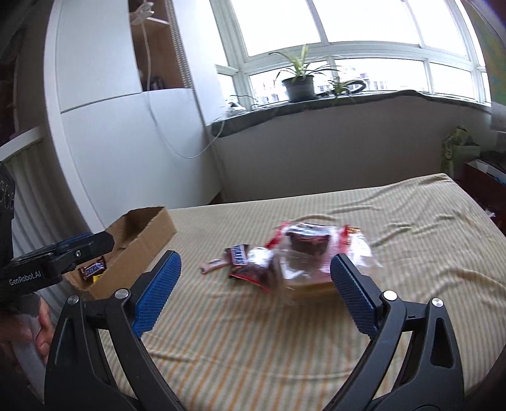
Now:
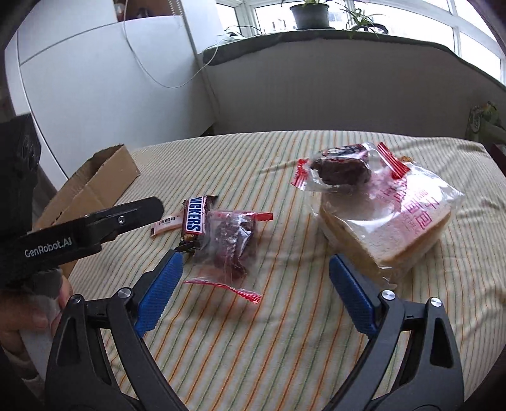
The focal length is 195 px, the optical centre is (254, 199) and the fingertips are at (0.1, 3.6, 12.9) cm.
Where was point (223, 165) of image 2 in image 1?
[248, 224]
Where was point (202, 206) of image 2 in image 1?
[242, 250]
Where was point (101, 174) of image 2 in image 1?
[150, 229]
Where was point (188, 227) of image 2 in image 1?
[235, 262]
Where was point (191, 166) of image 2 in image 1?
[222, 225]
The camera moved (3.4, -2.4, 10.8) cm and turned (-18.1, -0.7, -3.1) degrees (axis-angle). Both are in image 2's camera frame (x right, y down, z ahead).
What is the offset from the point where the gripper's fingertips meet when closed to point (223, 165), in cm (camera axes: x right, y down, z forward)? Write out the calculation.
Same point in image 1: (248, 224)
Lens distortion: small
With the camera's turn undone = (248, 224) rotated by (18.1, 0.7, 3.1) degrees = (251, 162)
Shift in x = 251 - 223 = 28 px
Pixels from centre = 251 - 254 = -3 px
Depth = (focal length * move right - pixels from centre * move ahead) / shift = (195 * 3.4 - (-3) * 10.8) / 28 = (663 - (-32.4)) / 28 = 695.4 / 28 = 24.8 cm
Right of the camera = (x - centre x) * depth / focal length = (223 - 254) * 24.8 / 195 = -3.9 cm
Down from the camera = (y - centre y) * depth / focal length = (165 - 199) * 24.8 / 195 = -4.3 cm
From the fingertips = (right, down, depth) - fingertips = (-3.9, -4.3, 24.8) - (0.1, 3.6, 12.9) = (-4.0, -7.9, 11.9) cm
Between the fingers? no
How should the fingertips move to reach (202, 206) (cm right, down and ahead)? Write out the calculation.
Same point in image 1: (242, 250)
Lens distortion: small
With the camera's turn undone = (242, 250) rotated by (18.1, 0.7, 3.1) degrees = (244, 187)
Shift in x = 244 - 202 = 42 px
Pixels from centre = 244 - 254 = -10 px
Depth = (focal length * move right - pixels from centre * move ahead) / shift = (195 * 3.4 - (-10) * 10.8) / 42 = (663 - (-108)) / 42 = 771 / 42 = 18.4 cm
Right of the camera = (x - centre x) * depth / focal length = (202 - 254) * 18.4 / 195 = -4.9 cm
Down from the camera = (y - centre y) * depth / focal length = (206 - 199) * 18.4 / 195 = 0.7 cm
From the fingertips = (right, down, depth) - fingertips = (-4.9, 0.7, 18.4) - (0.1, 3.6, 12.9) = (-5.0, -2.9, 5.5) cm
Between the fingers? no
